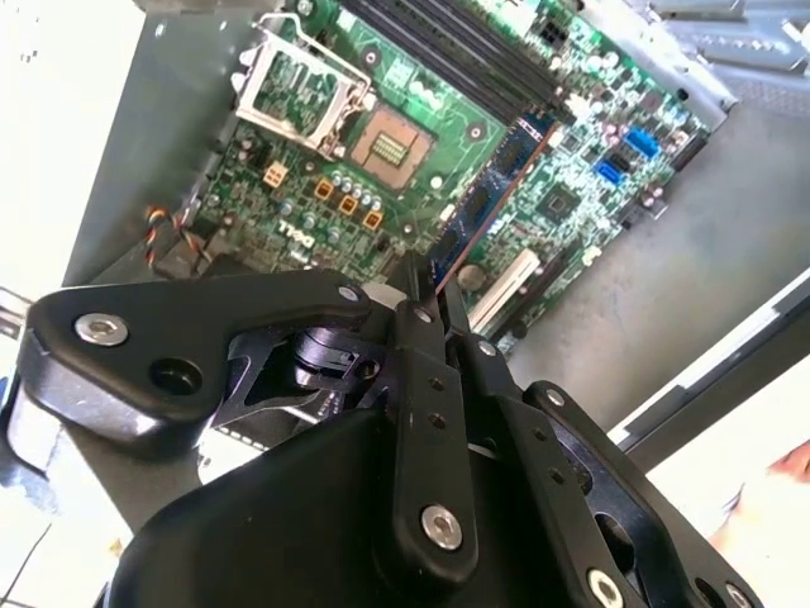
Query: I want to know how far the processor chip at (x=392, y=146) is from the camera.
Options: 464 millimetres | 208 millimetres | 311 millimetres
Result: 311 millimetres
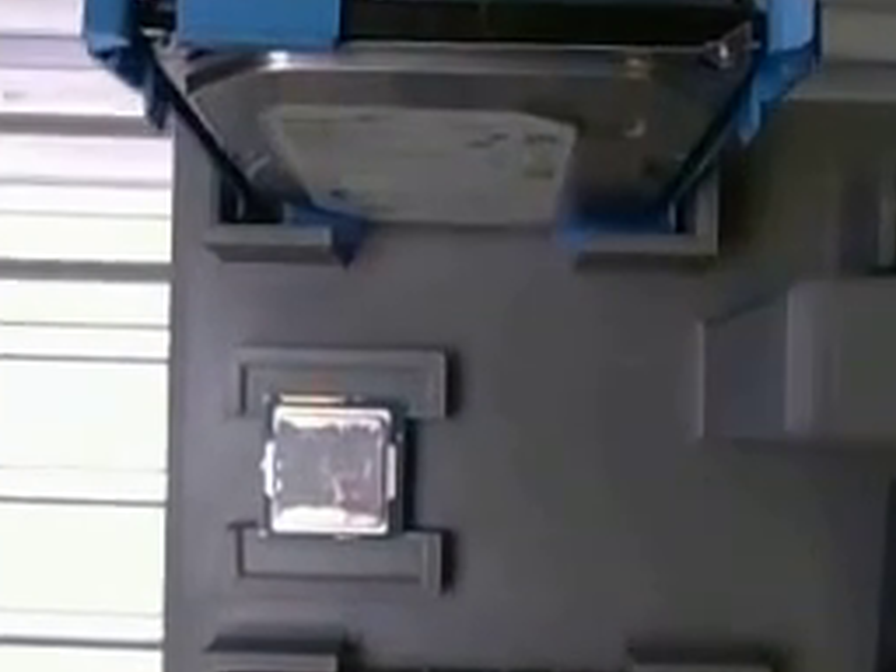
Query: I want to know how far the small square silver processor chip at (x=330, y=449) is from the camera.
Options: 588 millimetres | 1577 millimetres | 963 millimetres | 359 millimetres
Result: 359 millimetres
